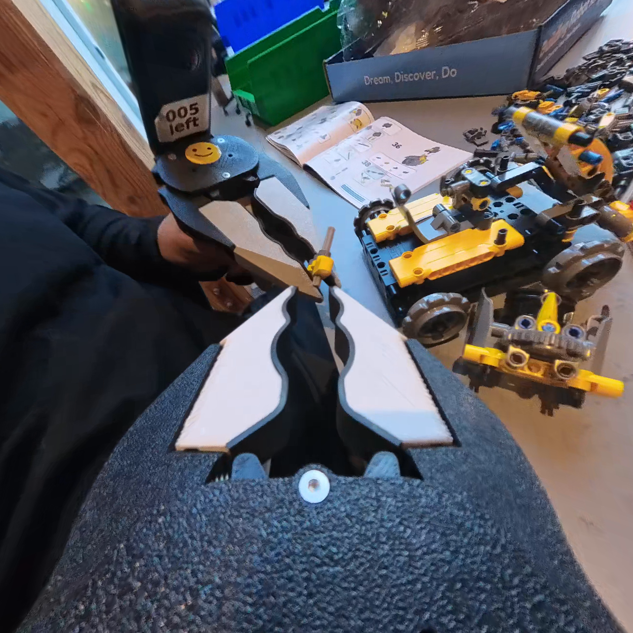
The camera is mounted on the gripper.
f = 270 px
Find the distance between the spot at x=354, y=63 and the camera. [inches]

roughly 16.3 in

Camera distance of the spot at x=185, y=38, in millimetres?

roughly 141 mm

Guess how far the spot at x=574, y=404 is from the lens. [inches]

roughly 5.0 in

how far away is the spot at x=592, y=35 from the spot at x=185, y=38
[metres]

roughly 0.507 m

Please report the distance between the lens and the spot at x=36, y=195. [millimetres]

roughly 254 mm

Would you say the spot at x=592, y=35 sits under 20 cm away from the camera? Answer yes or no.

no

